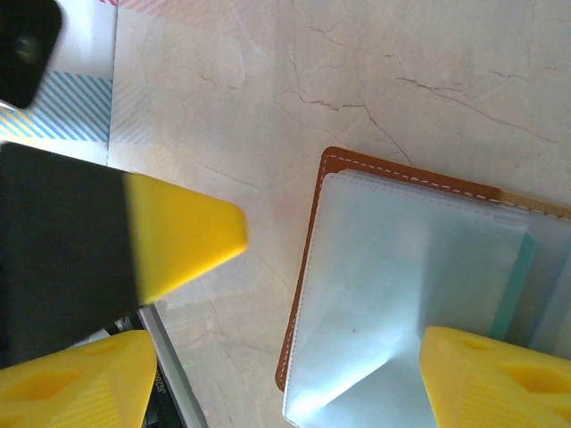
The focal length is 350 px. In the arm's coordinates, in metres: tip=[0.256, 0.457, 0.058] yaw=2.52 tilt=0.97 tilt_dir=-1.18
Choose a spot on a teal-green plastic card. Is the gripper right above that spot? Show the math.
Teal-green plastic card: pixel (516, 287)
Going straight down, the gripper lands at: (342, 329)
Error right in the picture ≈ 0.042 m
Error up in the picture ≈ 0.017 m
Picture right, in the arm's axes = (cos(yaw), sin(yaw)) = (cos(2.52), sin(2.52)) = (-0.813, 0.582)
Picture up, in the arm's axes = (-sin(yaw), cos(yaw)) = (-0.582, -0.813)
Move = error right × picture right + error up × picture up = 0.042 × (-0.813, 0.582) + 0.017 × (-0.582, -0.813) = (-0.044, 0.011) m
Goal = tip + move = (0.256, 0.457) + (-0.044, 0.011) = (0.212, 0.468) m
Distance to move = √((-0.044)² + 0.011²) = 0.045 m
Lined up (within 0.02 m)? 0.045 ≥ 0.02, so no
